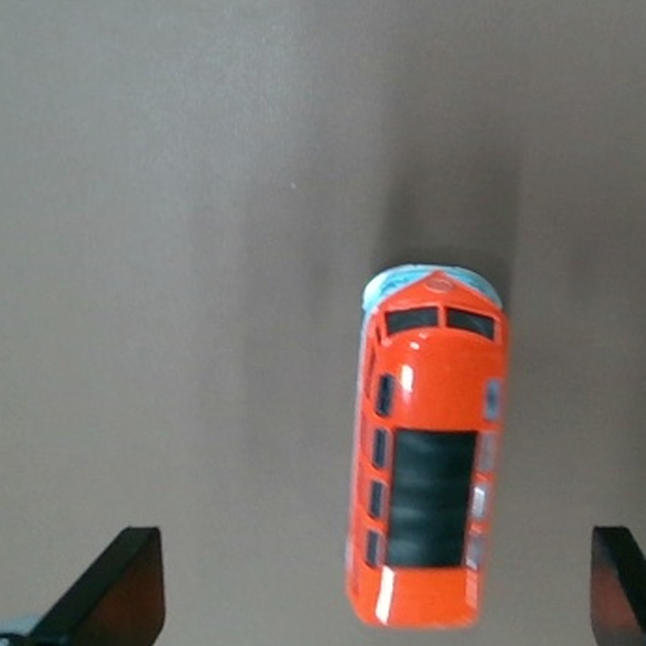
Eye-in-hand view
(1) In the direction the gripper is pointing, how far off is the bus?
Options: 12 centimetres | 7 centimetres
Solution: 7 centimetres
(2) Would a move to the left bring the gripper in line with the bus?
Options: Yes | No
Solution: No
